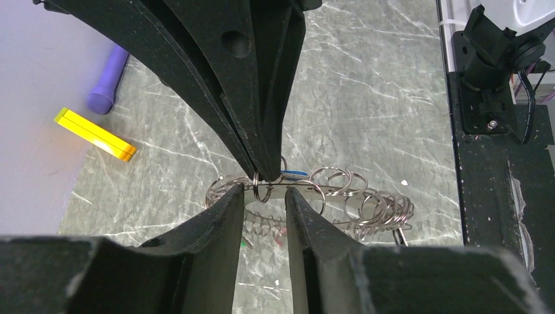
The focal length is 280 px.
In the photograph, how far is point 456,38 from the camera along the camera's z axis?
19.40 inches

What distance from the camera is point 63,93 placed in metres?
0.559

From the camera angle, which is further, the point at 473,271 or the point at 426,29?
the point at 426,29

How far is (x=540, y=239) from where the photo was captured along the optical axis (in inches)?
14.25

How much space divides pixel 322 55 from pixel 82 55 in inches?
19.91

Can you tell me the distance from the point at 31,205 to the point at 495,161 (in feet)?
2.550

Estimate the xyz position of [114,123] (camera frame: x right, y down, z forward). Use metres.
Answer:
(-0.358, -0.077, 0.617)

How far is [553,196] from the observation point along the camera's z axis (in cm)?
37.5

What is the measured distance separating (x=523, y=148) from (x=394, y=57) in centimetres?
24.9

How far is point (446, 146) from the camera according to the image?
437mm

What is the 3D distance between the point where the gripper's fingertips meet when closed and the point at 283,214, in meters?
0.318

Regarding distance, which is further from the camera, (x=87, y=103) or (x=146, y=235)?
(x=87, y=103)

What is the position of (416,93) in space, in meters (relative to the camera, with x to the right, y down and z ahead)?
(0.239, -0.112, 0.481)

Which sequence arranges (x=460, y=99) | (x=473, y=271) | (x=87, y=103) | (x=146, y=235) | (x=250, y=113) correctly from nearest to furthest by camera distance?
(x=473, y=271) < (x=250, y=113) < (x=460, y=99) < (x=146, y=235) < (x=87, y=103)

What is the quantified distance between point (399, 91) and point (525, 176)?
0.718 ft

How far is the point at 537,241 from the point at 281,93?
427 mm

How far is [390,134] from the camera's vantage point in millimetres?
465

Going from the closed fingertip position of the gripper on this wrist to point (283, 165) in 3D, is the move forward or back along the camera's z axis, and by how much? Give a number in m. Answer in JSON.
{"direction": "forward", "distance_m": 0.333}

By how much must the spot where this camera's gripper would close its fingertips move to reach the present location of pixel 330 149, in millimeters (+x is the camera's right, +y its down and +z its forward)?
(97, -33, 331)

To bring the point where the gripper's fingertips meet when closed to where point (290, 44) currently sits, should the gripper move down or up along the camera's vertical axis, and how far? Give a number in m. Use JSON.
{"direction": "up", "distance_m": 0.070}

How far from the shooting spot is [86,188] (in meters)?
0.570

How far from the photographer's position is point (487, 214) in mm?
389

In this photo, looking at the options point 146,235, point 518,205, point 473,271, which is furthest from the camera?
point 146,235

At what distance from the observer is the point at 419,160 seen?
0.439 m

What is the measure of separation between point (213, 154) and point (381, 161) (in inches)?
11.71

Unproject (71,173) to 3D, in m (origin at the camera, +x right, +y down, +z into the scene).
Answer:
(-0.424, 0.031, 0.577)

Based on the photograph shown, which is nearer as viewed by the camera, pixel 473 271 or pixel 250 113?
pixel 473 271
